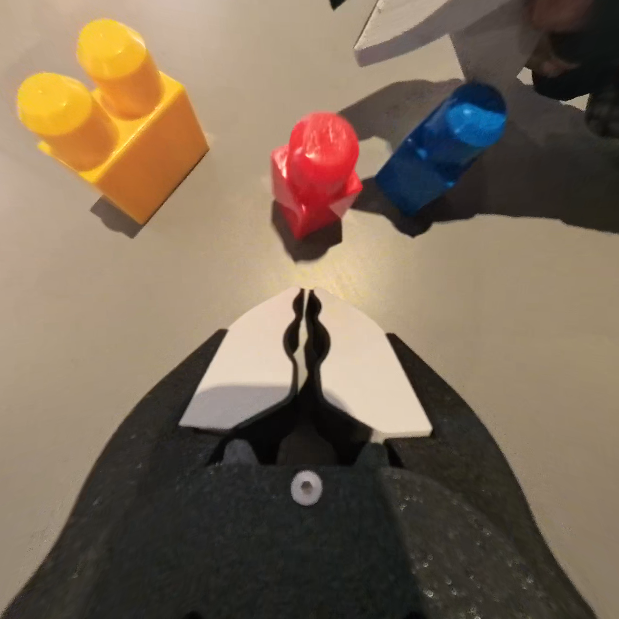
the surface at (17, 140) depth (from camera): 15.6 cm
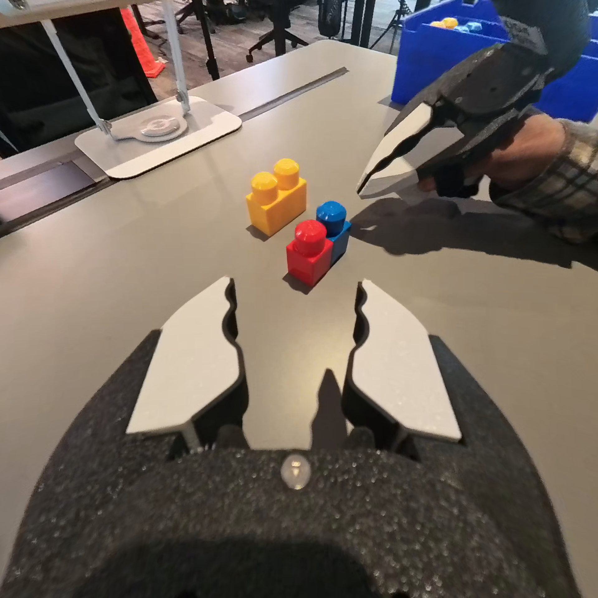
the surface at (206, 164) depth (from camera): 36.0 cm
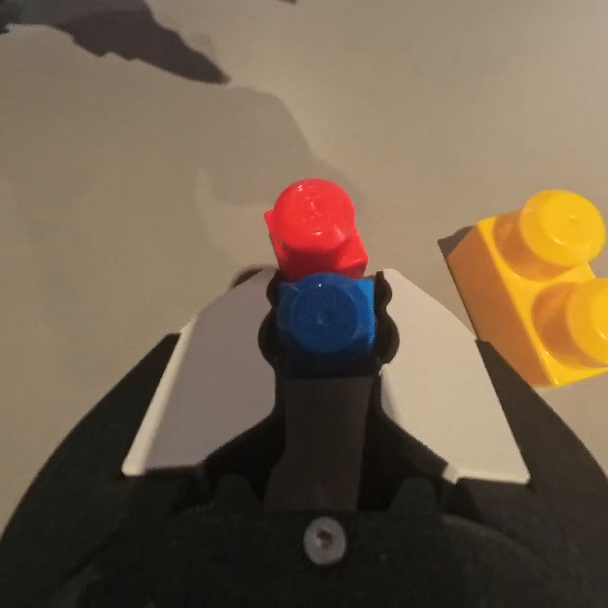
the surface at (212, 488) depth (from camera): 6.6 cm
